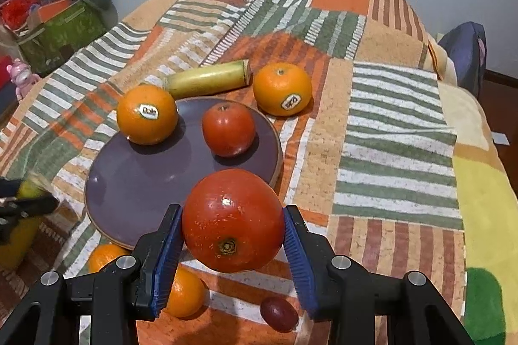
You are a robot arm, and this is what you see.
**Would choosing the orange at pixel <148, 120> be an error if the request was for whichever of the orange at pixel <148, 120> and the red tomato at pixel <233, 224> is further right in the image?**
Yes.

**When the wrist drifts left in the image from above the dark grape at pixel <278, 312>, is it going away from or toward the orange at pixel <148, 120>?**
Toward.

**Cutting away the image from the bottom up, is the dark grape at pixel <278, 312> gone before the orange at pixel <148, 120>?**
Yes.

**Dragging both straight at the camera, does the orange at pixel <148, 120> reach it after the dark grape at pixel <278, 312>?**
Yes.

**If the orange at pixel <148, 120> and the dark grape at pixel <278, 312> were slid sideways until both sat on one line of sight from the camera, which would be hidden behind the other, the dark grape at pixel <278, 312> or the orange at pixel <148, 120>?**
The orange.

